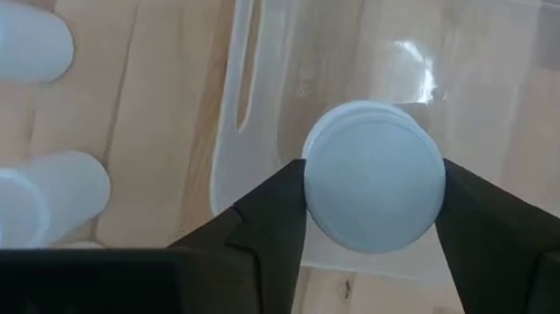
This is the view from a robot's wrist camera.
Prompt: Pulling the basket at pixel [427, 82] to centre it in the picture: is the trailing edge its right or left side?
Response: right

Prompt: If this photo were rotated 90 degrees clockwise, would the white pill bottle at pixel [375, 176] end up nearer the top or bottom?
Response: bottom

